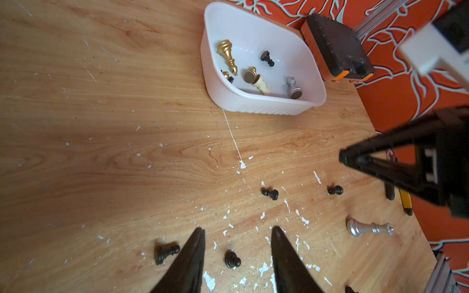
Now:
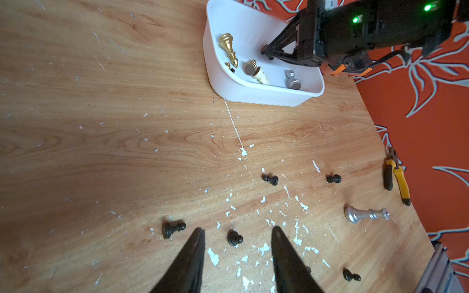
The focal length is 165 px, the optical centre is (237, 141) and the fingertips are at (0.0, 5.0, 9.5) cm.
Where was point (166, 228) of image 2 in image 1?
[158, 253]
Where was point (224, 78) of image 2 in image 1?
[222, 88]
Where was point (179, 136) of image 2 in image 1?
[174, 150]
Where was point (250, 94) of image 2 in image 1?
[249, 104]
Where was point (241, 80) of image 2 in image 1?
[239, 90]
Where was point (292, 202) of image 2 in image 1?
[293, 217]
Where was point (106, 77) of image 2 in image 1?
[97, 88]
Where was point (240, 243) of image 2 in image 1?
[238, 266]
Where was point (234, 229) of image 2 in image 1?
[232, 250]
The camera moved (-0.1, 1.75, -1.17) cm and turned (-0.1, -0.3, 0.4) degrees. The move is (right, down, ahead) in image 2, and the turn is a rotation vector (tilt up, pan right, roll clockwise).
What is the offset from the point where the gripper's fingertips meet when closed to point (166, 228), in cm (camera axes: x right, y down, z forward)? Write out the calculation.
Same point in image 1: (158, 253)
Lens distortion: small
Corrected for the turn = (158, 253) rotated by (0.1, 0.3, -0.4) degrees = (160, 253)
Parallax in y = 253 - 228 = 25 px
Pixels from centre = 253 - 141 = 112 px
Depth = (focal length × move down - pixels from centre × move ahead) / parallax = (165 × 1.75 - 112 × (-1.17)) / 25 = (288.75 - (-131.04)) / 25 = 419.79 / 25 = 16.8 cm
Right of the camera ≈ -7.2 cm
Down from the camera ≈ 8.3 cm
Offset = (right, down, depth) - fingertips = (-7.2, 8.3, 16.8) - (0.0, 5.0, 9.5) = (-7.2, 3.3, 7.3) cm
Between the fingers? no
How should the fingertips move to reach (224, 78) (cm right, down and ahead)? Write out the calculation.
Same point in image 1: (222, 88)
Lens distortion: small, but non-square pixels can throw off triangulation
Depth ≈ 23.8 cm
Right of the camera ≈ -1.8 cm
Down from the camera ≈ -8.5 cm
Offset = (right, down, depth) - fingertips = (-1.8, -8.5, 23.8) - (0.0, 5.0, 9.5) = (-1.8, -13.5, 14.3) cm
Between the fingers? no
